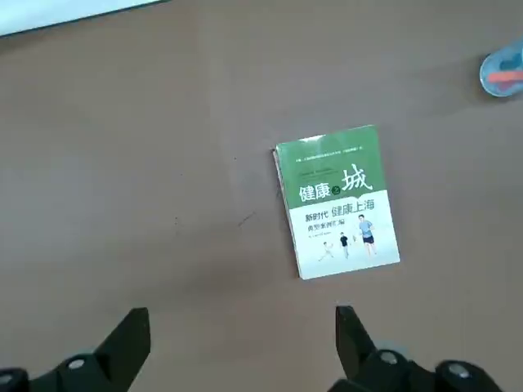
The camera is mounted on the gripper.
1. Looking at the book, how wide is it?
6.9 in.
2. Find the depth of the book.
21.2 in.
